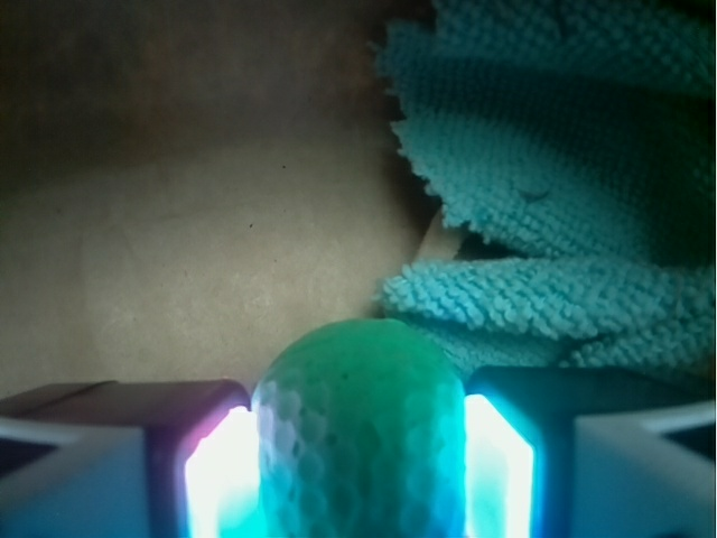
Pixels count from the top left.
> Judging from the image, how far is the spot at pixel (450,144) from the spot at pixel (282,250) (inches)?
1.6 inches
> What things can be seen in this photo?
A green dimpled rounded object, teal textured cloth, a tan surface and two gripper jaws are in view.
> Let me check the distance from the teal cloth seen at (549,168) to the spot at pixel (372,223). In inches, please.
1.4 inches
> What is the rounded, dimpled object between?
It is between the two jaws of the gripper.
> Under 1 inch from the camera, the teal cloth seen at (549,168)? Answer yes or no.
no
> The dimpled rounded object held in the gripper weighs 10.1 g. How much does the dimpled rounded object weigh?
10.1 g
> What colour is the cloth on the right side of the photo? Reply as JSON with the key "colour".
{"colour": "teal"}
